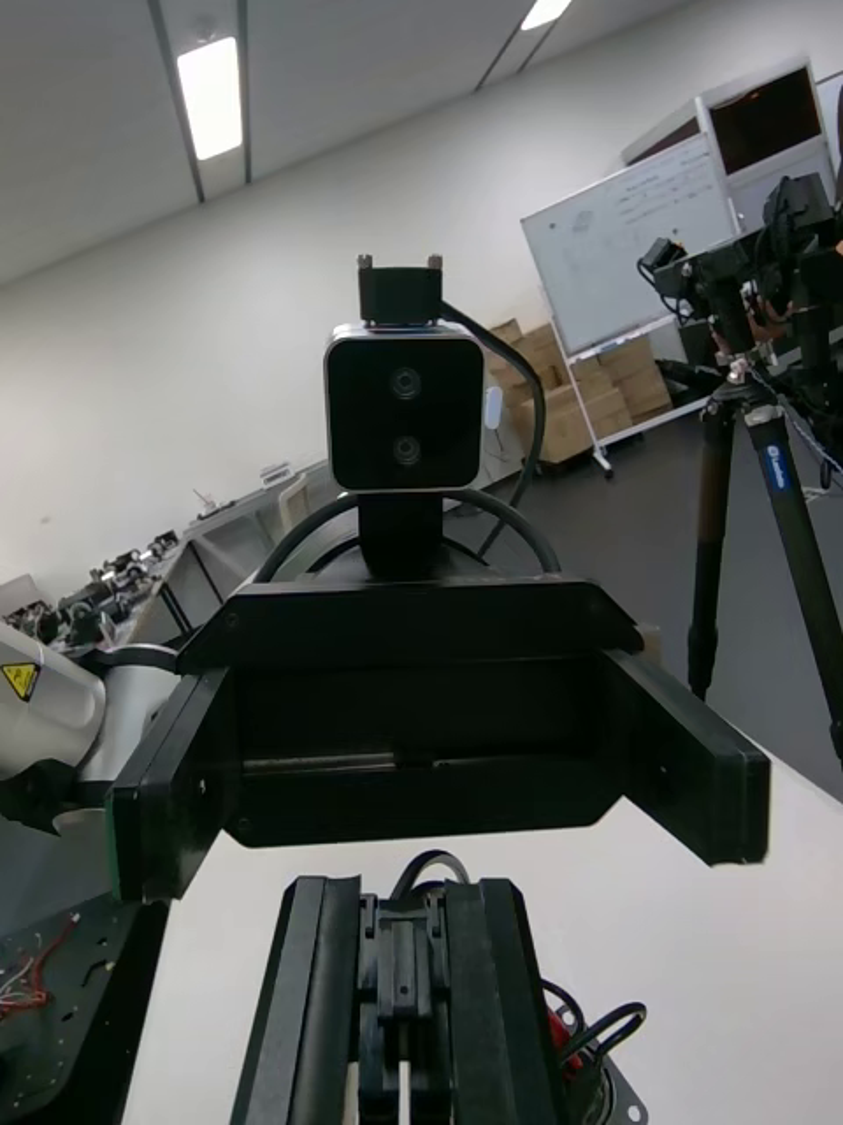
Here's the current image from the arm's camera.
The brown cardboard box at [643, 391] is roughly 0.312 meters across.
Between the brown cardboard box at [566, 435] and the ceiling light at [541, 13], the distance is 2.580 meters.
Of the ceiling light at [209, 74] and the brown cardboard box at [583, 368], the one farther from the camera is the brown cardboard box.
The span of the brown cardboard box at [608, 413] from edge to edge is 0.253 meters.
